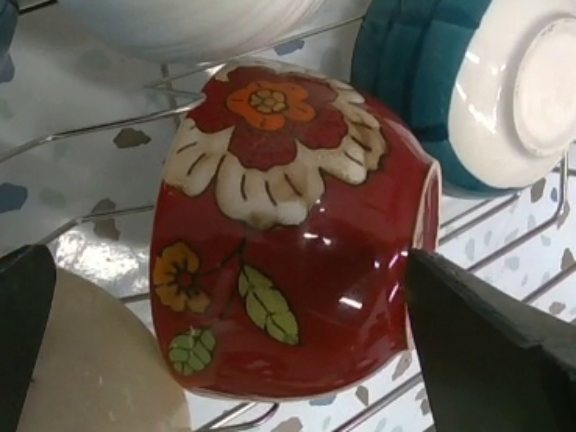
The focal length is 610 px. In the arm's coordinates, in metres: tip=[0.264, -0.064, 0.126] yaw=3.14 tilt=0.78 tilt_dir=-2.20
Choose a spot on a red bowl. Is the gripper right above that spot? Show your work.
Red bowl: pixel (298, 198)
Where the gripper would land: (211, 249)
Error right in the image ≈ 0.021 m
Error up in the image ≈ 0.012 m
Image right, in the arm's axes = (cos(yaw), sin(yaw)) = (cos(3.14), sin(3.14)) = (-1.000, 0.002)
Image up, in the arm's axes = (-sin(yaw), cos(yaw)) = (-0.002, -1.000)
Move = error right × image right + error up × image up = 0.021 × (-1.000, 0.002) + 0.012 × (-0.002, -1.000) = (-0.021, -0.012) m
New position = tip + move = (0.264, -0.064) + (-0.021, -0.012) = (0.243, -0.076) m
Length of the move = √((-0.021)² + (-0.012)²) = 0.024 m
Lined up (within 0.02 m)? 0.024 ≥ 0.02, so no
